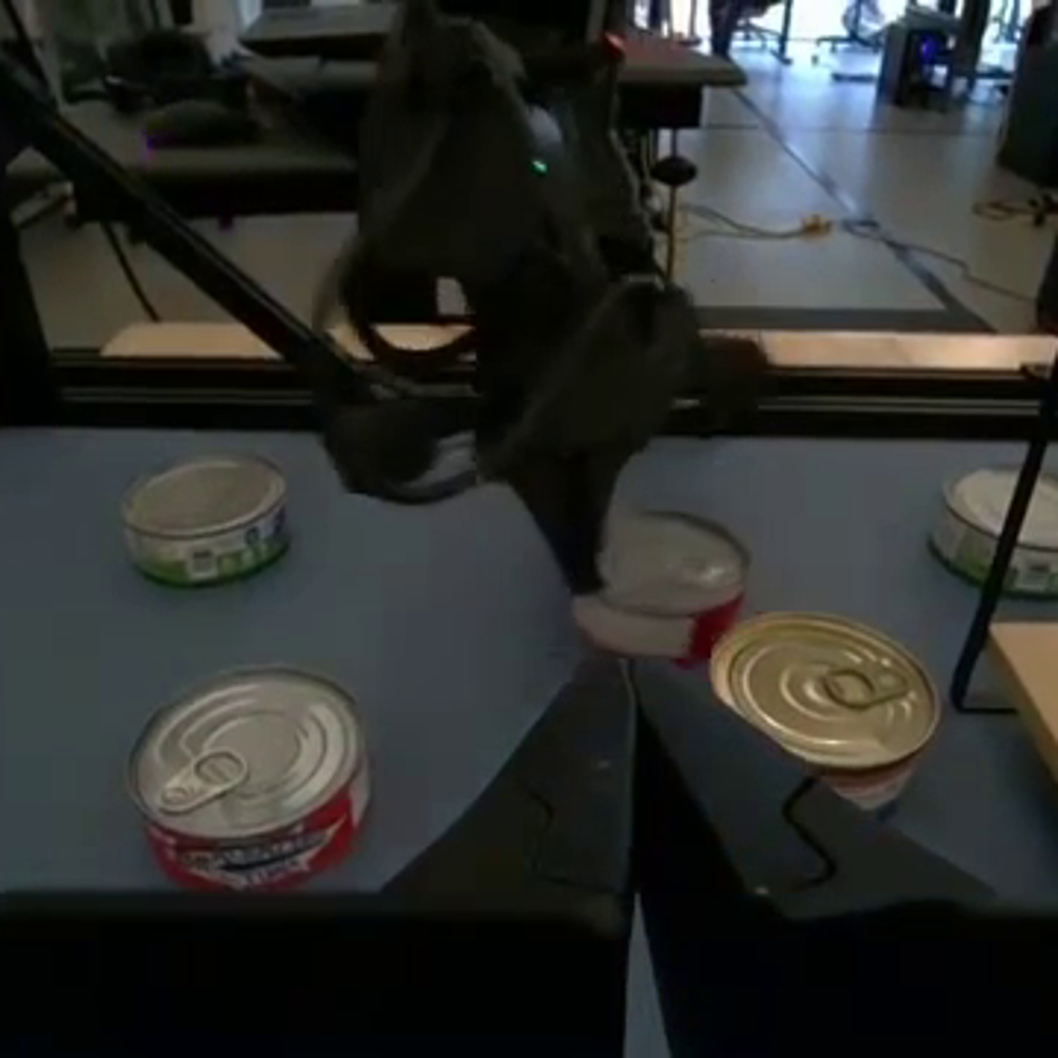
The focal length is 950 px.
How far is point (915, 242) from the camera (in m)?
3.725
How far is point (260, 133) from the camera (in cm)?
118.6
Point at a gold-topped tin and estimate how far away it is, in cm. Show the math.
Position in the image: (827, 700)
Edge pixels: (738, 621), (918, 753)
Size in pixels = sqrt((918 - 738)^2 + (753 - 621)^2) = 223 px
Real size ≈ 8.7 cm
Depth = focal length * real size / size in pixels = 950 * 8.7 / 223 = 37.1 cm
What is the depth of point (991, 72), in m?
4.749
